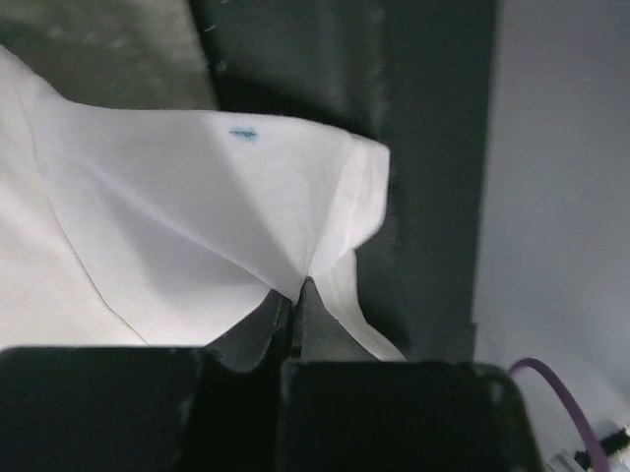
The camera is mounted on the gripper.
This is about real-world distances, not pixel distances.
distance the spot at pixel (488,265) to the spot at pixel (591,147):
9 centimeters
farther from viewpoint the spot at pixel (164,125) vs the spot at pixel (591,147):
the spot at pixel (591,147)
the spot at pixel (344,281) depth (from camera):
19 centimeters
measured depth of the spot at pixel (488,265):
25 centimeters
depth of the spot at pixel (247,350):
8 centimeters
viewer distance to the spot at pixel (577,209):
25 centimeters
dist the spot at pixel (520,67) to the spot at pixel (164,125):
16 centimeters
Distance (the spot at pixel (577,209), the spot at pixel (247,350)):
26 centimeters
